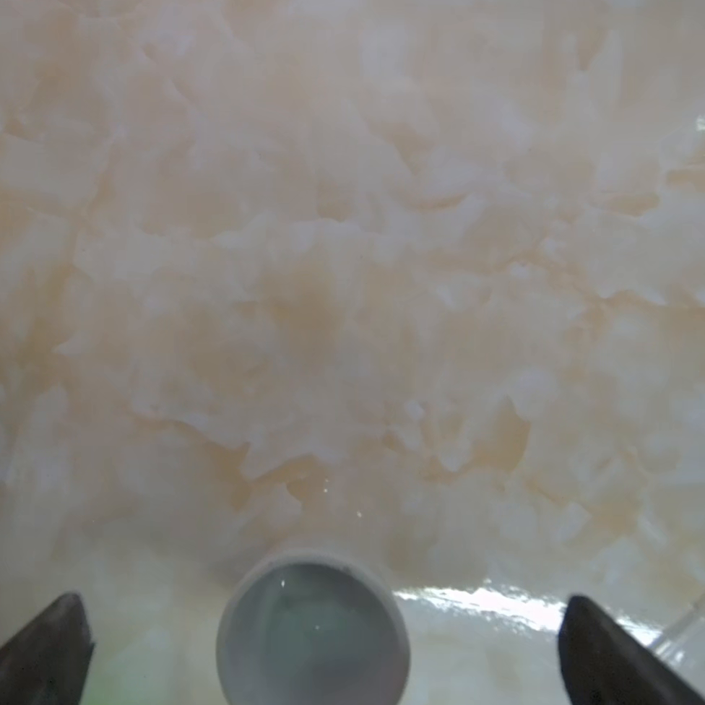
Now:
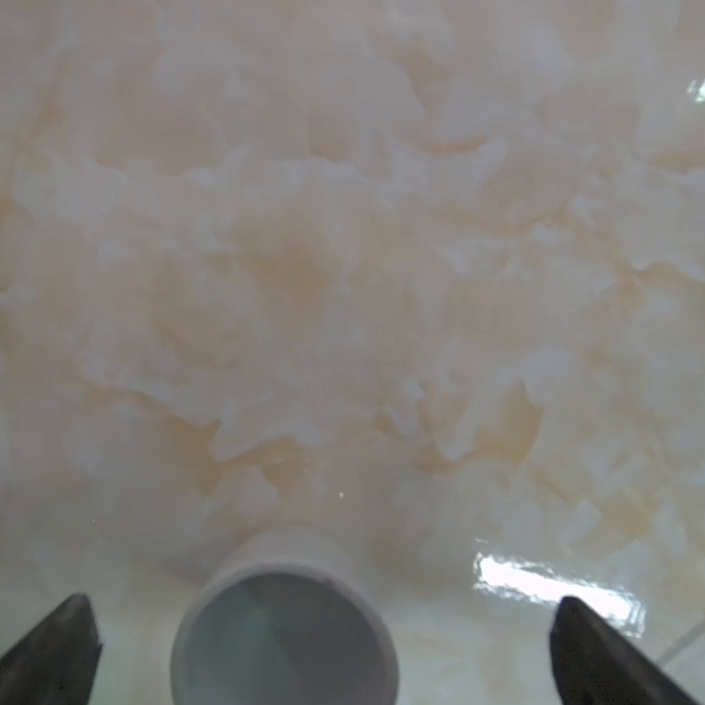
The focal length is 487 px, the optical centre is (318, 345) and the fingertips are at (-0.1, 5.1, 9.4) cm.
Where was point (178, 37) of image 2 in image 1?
[207, 127]
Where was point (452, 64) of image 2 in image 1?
[433, 136]
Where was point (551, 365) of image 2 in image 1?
[534, 384]
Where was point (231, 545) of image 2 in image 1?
[262, 551]
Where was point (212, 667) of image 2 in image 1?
[251, 651]
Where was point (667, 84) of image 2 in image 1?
[618, 143]
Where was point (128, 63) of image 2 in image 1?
[167, 151]
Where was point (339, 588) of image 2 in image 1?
[356, 576]
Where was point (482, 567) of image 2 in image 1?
[485, 567]
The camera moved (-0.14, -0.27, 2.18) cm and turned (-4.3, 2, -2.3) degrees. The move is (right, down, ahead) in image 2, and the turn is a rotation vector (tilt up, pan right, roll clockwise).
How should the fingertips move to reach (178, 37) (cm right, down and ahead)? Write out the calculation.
Same point in image 1: (207, 127)
Lens distortion: small
Without the rotation = (207, 127) rotated by (4.3, -2, 2.3) degrees = (194, 74)
Parallax in y = 74 − 37 = 37 px
Pixels from centre = 74 − 345 = -271 px
Depth = (focal length × move down − pixels from centre × move ahead) ÷ parallax = (487 × (-0.27) − (-271) × 2.18) ÷ 37 = (-131.49 − (-590.78)) ÷ 37 = 459.29 ÷ 37 = 12.4 cm
Right of the camera ≈ -3.6 cm
Down from the camera ≈ -7.4 cm
Offset = (right, down, depth) − fingertips = (-3.6, -7.4, 12.4) − (-0.1, 5.1, 9.4) = (-3.5, -12.5, 3.0) cm
Between the fingers? no
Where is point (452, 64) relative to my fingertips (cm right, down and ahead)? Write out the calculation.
Same point in image 1: (433, 136)
Lens distortion: small
Without the rotation = (433, 136) rotated by (4.3, -2, 2.3) degrees = (428, 98)
Parallax in y = 98 − 64 = 34 px
Pixels from centre = 98 − 345 = -247 px
Depth = (focal length × move down − pixels from centre × move ahead) ÷ parallax = (487 × (-0.27) − (-247) × 2.18) ÷ 34 = (-131.49 − (-538.46)) ÷ 34 = 406.97 ÷ 34 = 12.0 cm
Right of the camera ≈ 3.3 cm
Down from the camera ≈ -6.5 cm
Offset = (right, down, depth) − fingertips = (3.3, -6.5, 12.0) − (-0.1, 5.1, 9.4) = (3.4, -11.6, 2.6) cm
Between the fingers? no
